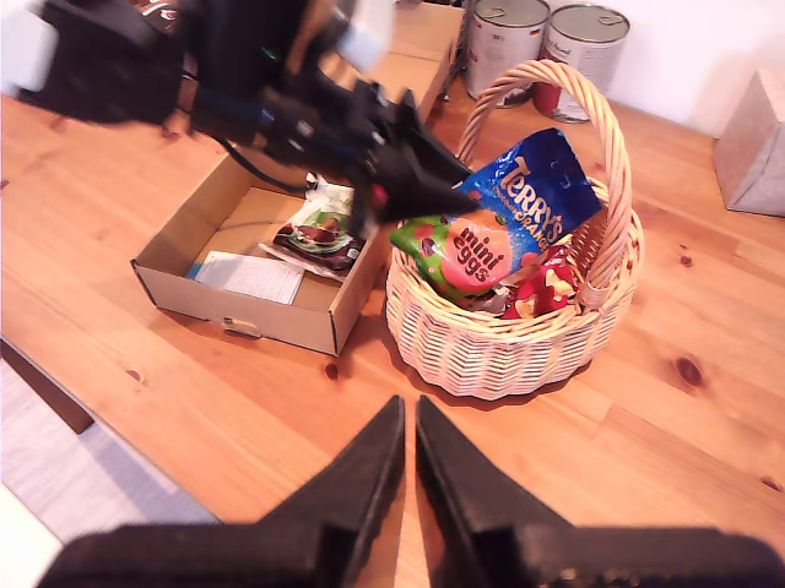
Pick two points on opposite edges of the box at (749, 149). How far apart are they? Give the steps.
True size ≈ 14.1 cm
Endpoints: (749, 87), (749, 211)
Size in the image = 211 − 87 = 124 px
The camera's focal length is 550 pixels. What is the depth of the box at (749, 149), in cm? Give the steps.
Distance from the camera = focal length × true size ÷ size in the image = 550 × 14.1 ÷ 124 = 62.5 cm
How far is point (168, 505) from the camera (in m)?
1.167
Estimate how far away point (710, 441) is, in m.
0.472
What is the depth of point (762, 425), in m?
0.481
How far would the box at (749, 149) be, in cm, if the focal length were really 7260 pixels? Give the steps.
Distance from the camera = focal length × true size ÷ size in the image = 7260 × 14.1 ÷ 124 = 825.5 cm
